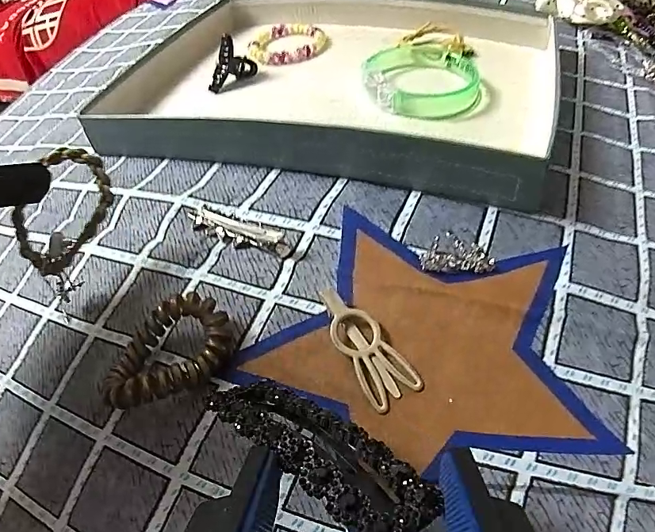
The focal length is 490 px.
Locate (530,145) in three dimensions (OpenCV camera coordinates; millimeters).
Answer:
(114, -72, 256)

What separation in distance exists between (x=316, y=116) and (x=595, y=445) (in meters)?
0.24

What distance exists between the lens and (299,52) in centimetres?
34.4

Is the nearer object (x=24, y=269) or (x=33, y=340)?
(x=33, y=340)

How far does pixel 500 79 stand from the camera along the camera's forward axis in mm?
308

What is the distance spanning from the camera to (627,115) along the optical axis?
0.28 meters

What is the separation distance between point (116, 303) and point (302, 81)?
0.647ft

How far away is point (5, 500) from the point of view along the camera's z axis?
0.530 feet

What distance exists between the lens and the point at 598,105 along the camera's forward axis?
0.28 m

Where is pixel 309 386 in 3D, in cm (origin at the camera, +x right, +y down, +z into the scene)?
(-0.7, 4.5, 18.1)

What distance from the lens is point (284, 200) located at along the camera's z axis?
24.8 cm

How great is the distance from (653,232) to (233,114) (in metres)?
0.26

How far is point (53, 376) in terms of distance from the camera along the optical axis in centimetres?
20.0

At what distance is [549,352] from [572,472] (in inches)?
1.97

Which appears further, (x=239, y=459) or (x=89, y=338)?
(x=89, y=338)

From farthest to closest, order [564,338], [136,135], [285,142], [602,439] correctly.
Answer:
1. [136,135]
2. [285,142]
3. [564,338]
4. [602,439]

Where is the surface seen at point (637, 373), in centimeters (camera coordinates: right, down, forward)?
(12.4, 3.9, 16.4)

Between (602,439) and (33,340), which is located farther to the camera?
(33,340)

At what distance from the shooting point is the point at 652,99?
0.932 feet

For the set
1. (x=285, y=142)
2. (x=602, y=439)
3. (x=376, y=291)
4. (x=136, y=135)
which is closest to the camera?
(x=602, y=439)

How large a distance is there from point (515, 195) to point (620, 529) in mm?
154

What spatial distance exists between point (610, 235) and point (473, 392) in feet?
0.38

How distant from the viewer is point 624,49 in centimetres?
34.7
